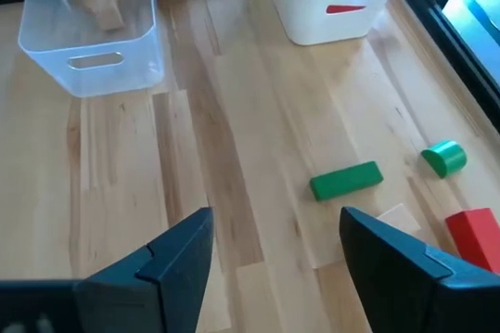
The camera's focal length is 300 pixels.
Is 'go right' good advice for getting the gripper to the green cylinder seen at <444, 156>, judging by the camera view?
yes
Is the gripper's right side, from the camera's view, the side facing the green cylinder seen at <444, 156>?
yes
